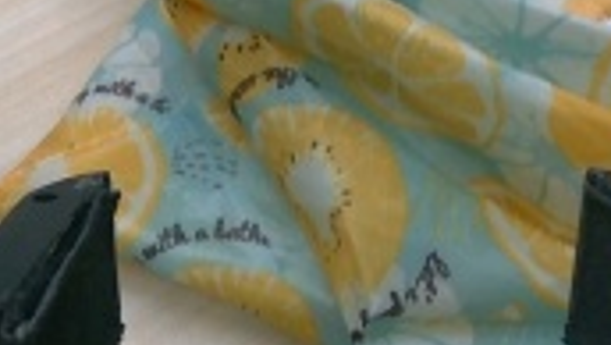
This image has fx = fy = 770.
**camera to the spot at pixel column 431, row 225 distance pls
I need it in cm. Number only.**
15.2

**I'm trying to tell which is farther from the camera, the spot at pixel column 218, row 183 or the spot at pixel column 23, row 48.**
spot at pixel column 23, row 48

**What's the range from the camera to the spot at pixel column 243, row 247 in cm? Number only.**
16.3

**From the spot at pixel column 218, row 183, how far is the spot at pixel column 431, row 225 in cm? Number only.**
4.9

**What is the distance between the spot at pixel column 243, row 247 and the spot at pixel column 23, row 48, measured point to point in cm? Number only.**
9.9

**Please compare the spot at pixel column 47, row 215 and the spot at pixel column 516, row 193 and say which is nearer to the camera.**
spot at pixel column 47, row 215

**What's the distance from my viewpoint to the spot at pixel column 246, row 122 in cm? Number only.**
17.1

